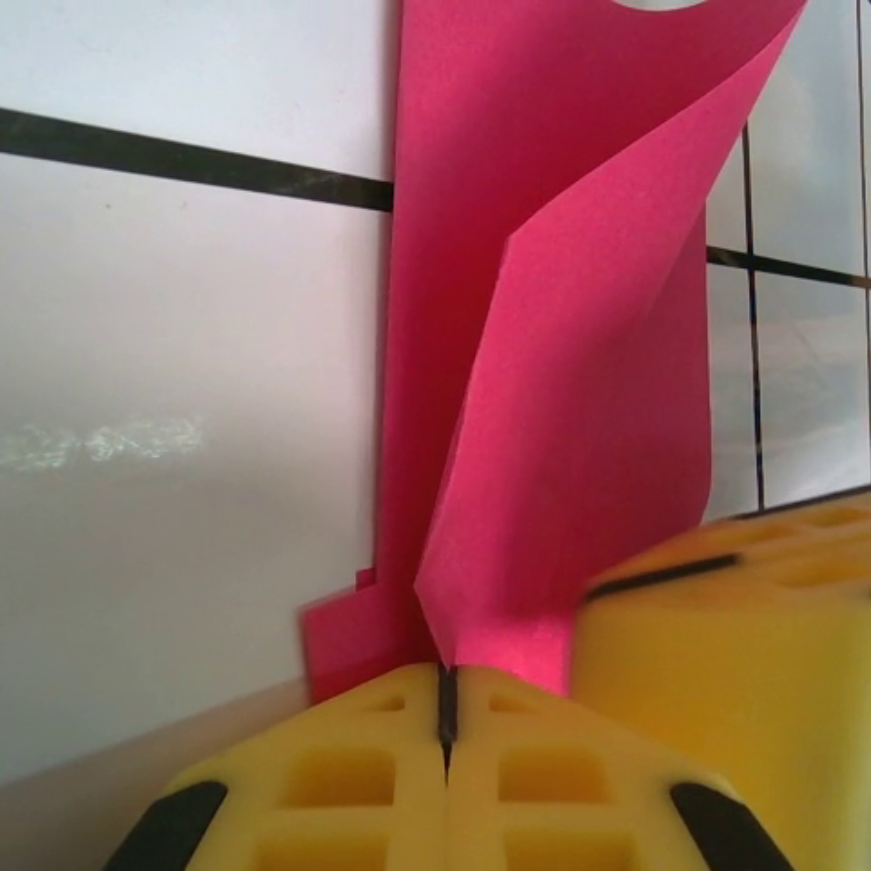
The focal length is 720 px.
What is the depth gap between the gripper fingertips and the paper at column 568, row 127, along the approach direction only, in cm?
That'd be 5.9 cm.
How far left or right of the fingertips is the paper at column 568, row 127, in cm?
Something like 2.0 cm to the right.
